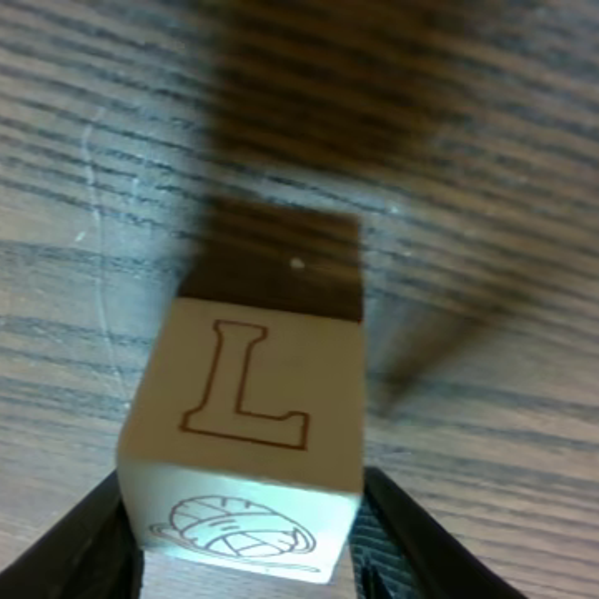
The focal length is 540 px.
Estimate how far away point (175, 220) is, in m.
0.077
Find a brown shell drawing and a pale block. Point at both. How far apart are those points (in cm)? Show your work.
Brown shell drawing: at (223, 526), depth ~ 7.6 cm
Pale block: at (242, 433), depth ~ 7.2 cm
Gap in the image plane ~ 1.4 cm
Depth gap = 7.6 - 7.2 = 0.4 cm
Total distance = sqrt(gap in the image plane**2 + depth gap**2) = sqrt(1.4**2 + 0.4**2) = 1.5 cm
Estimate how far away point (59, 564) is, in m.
0.060
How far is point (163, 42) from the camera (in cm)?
6.1
